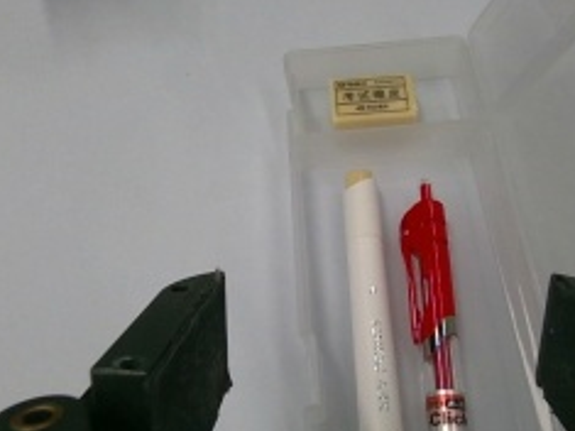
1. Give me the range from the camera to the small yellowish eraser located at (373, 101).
20.3 cm
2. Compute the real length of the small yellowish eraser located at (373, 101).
3.2 cm
